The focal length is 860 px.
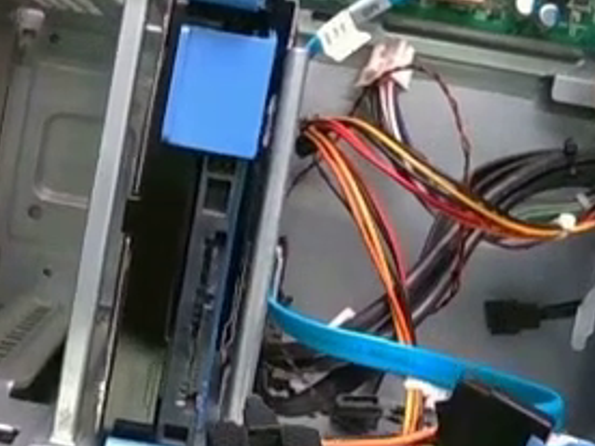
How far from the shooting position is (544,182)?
0.302 metres

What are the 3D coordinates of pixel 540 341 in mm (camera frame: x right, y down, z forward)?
(97, 47, 361)

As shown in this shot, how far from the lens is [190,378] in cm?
19.7

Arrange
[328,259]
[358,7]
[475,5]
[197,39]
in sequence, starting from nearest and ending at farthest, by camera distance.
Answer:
[197,39]
[358,7]
[475,5]
[328,259]

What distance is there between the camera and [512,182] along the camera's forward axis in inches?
11.76

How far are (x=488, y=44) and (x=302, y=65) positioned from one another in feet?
0.535

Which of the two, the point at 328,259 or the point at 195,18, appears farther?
the point at 328,259

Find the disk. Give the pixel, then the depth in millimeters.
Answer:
[184, 274], 193 millimeters

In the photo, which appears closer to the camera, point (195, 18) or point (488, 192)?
point (195, 18)

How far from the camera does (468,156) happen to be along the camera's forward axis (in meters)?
0.344

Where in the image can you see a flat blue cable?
[389,347]

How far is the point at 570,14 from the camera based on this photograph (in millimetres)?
331

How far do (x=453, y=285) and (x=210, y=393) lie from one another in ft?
0.380

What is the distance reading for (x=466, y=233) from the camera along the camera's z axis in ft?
0.952

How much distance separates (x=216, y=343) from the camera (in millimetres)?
199

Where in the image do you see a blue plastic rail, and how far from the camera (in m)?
[225, 80], 0.184 m

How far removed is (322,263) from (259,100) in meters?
0.170

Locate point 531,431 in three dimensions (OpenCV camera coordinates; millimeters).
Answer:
(37, 33, 146)

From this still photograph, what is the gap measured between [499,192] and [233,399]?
136mm

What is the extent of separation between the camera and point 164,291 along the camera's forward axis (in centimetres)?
19.3
